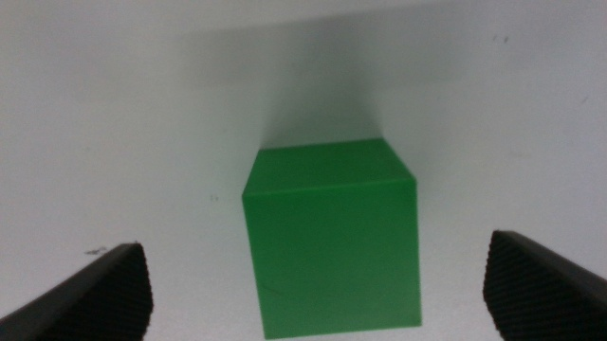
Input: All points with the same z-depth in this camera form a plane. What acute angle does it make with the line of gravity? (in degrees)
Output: about 72°
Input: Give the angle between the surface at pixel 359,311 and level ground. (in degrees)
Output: about 2°
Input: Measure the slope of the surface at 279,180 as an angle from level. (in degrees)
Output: about 89°
